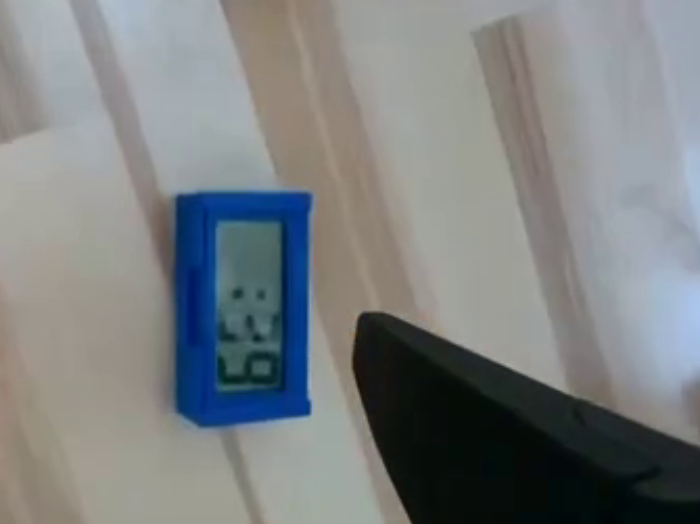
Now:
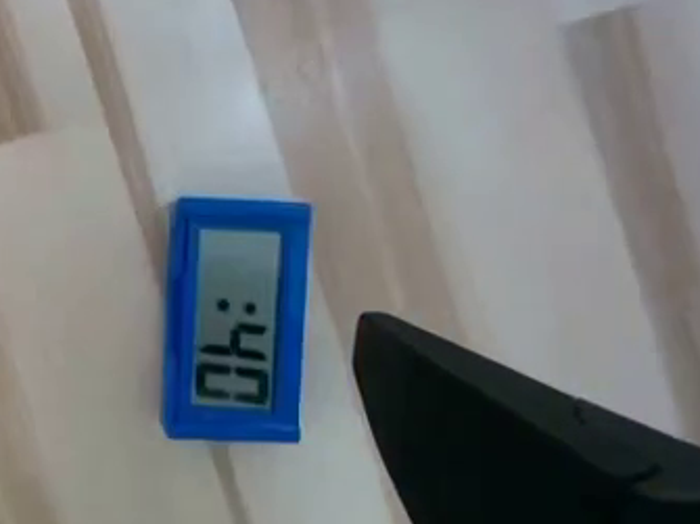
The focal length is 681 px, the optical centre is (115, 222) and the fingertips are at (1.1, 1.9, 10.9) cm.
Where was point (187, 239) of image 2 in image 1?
[205, 232]
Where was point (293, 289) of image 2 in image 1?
[297, 275]
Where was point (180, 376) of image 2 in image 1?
[206, 364]
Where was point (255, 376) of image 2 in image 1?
[268, 359]
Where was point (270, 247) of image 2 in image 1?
[274, 236]
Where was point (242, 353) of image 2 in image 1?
[256, 338]
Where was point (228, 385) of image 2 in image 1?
[245, 368]
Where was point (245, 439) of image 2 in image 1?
[262, 418]
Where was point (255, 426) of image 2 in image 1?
[270, 405]
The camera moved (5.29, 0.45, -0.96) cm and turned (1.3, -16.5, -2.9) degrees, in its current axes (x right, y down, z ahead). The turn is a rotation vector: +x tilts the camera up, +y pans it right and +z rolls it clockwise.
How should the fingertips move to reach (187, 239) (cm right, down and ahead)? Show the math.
In image 1: (205, 232)
Lens distortion: small
Corrected for the turn = (205, 232) rotated by (-1.3, 16.5, 2.9) degrees = (418, 259)
Shift in x = 418 - 187 = 231 px
Pixels from centre = 418 - 115 = 303 px
Depth = (focal length × move right - pixels from centre × move ahead) / shift = (681 × 5.29 - 303 × (-0.96)) / 231 = (3602.49 - (-290.88)) / 231 = 3893.37 / 231 = 16.9 cm
Right of the camera = (x - centre x) × depth / focal length = (187 - 115) × 16.9 / 681 = 1.8 cm
Down from the camera = (y - centre y) × depth / focal length = (239 - 222) × 16.9 / 681 = 0.4 cm
From the fingertips = (right, down, depth) - fingertips = (1.8, 0.4, 16.9) - (1.1, 1.9, 10.9) = (0.7, -1.5, 6.0) cm
Between the fingers? no
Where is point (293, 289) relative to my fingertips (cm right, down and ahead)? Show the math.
In image 1: (297, 275)
Lens distortion: small
Corrected for the turn = (297, 275) rotated by (-1.3, 16.5, 2.9) degrees = (528, 315)
Shift in x = 528 - 293 = 235 px
Pixels from centre = 528 - 115 = 413 px
Depth = (focal length × move right - pixels from centre × move ahead) / shift = (681 × 5.29 - 413 × (-0.96)) / 235 = (3602.49 - (-396.48)) / 235 = 3998.97 / 235 = 17.0 cm
Right of the camera = (x - centre x) × depth / focal length = (293 - 115) × 17.0 / 681 = 4.4 cm
Down from the camera = (y - centre y) × depth / focal length = (289 - 222) × 17.0 / 681 = 1.7 cm
From the fingertips = (right, down, depth) - fingertips = (4.4, 1.7, 17.0) - (1.1, 1.9, 10.9) = (3.3, -0.2, 6.1) cm
Between the fingers? no
